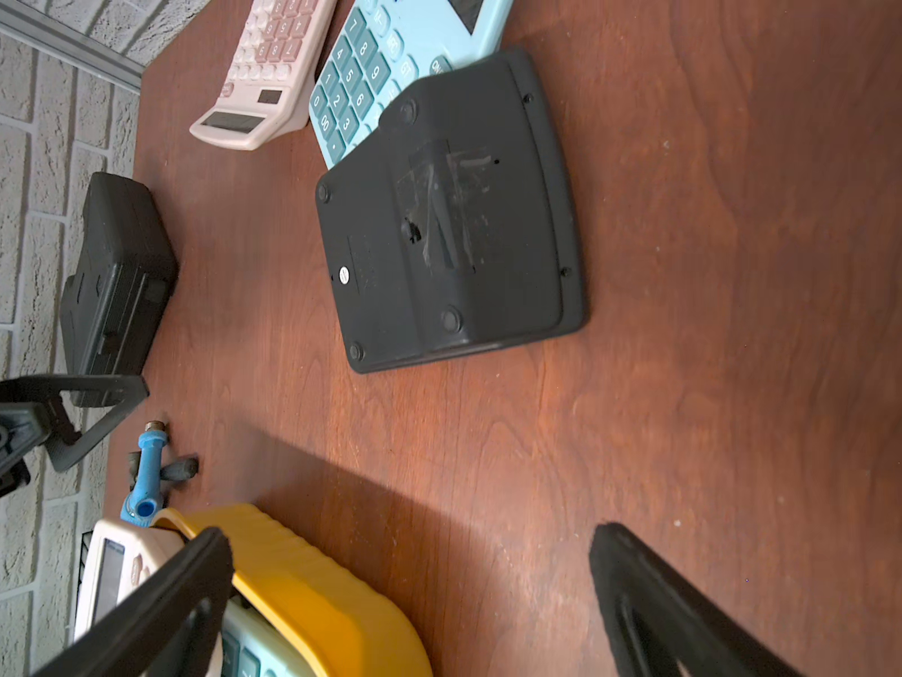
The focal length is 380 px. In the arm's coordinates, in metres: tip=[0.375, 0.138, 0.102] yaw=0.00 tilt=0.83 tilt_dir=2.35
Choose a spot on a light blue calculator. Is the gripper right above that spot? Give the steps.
Light blue calculator: pixel (405, 40)
Where the gripper would land: (546, 471)
Offset right in the image ≈ -0.060 m
Offset up in the image ≈ 0.205 m
Image right, in the arm's axes = (cos(yaw), sin(yaw)) = (cos(0.00), sin(0.00)) = (1.000, 0.000)
Image up, in the arm's axes = (-sin(yaw), cos(yaw)) = (0.000, 1.000)
Move = offset right × image right + offset up × image up = -0.060 × (1.000, 0.000) + 0.205 × (0.000, 1.000) = (-0.060, 0.205) m
Goal = tip + move = (0.375, 0.138) + (-0.060, 0.205) = (0.315, 0.343) m
Length of the move = √((-0.060)² + 0.205²) = 0.214 m
Lined up (within 0.02 m)? 0.214 ≥ 0.02, so no
